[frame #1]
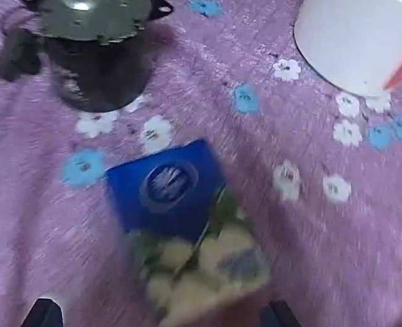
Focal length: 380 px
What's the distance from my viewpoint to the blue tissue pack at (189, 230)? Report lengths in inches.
6.3 inches.
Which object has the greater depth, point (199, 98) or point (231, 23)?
Point (231, 23).
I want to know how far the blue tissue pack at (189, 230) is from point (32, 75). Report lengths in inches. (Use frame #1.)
5.4 inches.
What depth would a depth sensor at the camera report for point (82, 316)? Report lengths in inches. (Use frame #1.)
6.3 inches.
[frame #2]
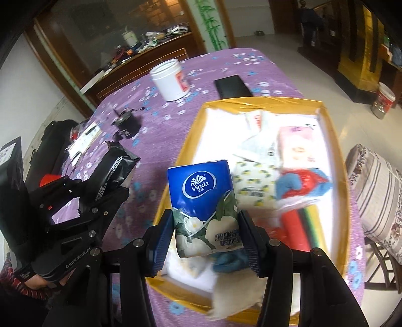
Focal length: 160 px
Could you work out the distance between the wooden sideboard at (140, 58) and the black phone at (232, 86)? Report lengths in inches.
41.7 inches.
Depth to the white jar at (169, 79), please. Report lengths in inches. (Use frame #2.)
13.7 inches.
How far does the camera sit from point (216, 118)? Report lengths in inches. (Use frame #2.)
11.9 inches.
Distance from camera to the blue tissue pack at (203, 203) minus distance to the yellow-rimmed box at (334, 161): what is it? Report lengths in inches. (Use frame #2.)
-2.0 inches.
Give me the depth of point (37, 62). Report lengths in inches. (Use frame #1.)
8.3 inches.
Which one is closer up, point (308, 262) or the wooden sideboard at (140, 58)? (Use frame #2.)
Point (308, 262).
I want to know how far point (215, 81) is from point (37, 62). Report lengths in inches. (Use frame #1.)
4.2 inches.
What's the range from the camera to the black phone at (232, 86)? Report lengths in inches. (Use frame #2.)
13.8 inches.
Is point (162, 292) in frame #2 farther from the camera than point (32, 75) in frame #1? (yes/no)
No.
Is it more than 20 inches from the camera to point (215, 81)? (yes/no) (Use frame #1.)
No.
